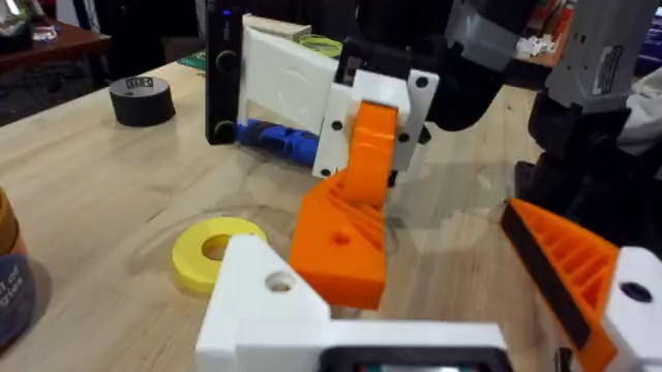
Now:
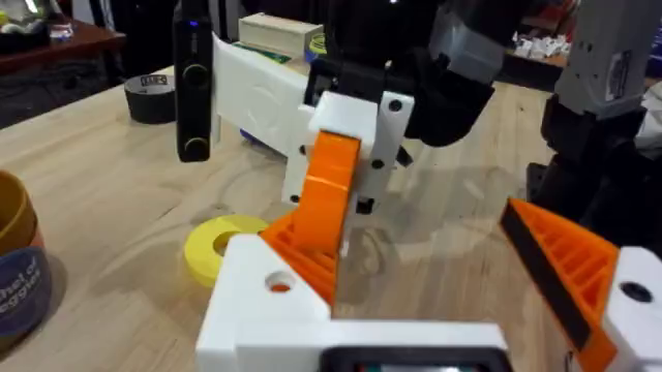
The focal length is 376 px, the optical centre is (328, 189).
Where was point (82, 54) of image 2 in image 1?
[66, 56]
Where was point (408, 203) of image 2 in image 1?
[398, 202]
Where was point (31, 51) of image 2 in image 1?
[14, 53]
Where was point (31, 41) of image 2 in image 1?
[13, 44]
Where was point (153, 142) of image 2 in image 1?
[140, 144]
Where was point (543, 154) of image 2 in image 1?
[531, 152]
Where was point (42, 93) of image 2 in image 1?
[26, 96]
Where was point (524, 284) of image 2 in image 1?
[518, 283]
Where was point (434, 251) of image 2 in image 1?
[425, 250]
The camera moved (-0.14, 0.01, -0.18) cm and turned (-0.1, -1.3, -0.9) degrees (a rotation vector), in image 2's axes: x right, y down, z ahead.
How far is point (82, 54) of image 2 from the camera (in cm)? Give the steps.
Match in image 1: (66, 56)
Lens distortion: small
Without the rotation = (66, 56) rotated by (0.1, 1.3, 0.9) degrees = (80, 53)
Shift in x = 80 - 82 = -2 px, too small to triangulate
Depth ≈ 114.9 cm
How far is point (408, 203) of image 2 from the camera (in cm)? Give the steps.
Match in image 1: (398, 202)
Lens distortion: small
Without the rotation = (398, 202) rotated by (0.1, 1.3, 0.9) degrees = (407, 203)
Shift in x = 407 - 408 = -1 px, too small to triangulate
Depth ≈ 47.2 cm
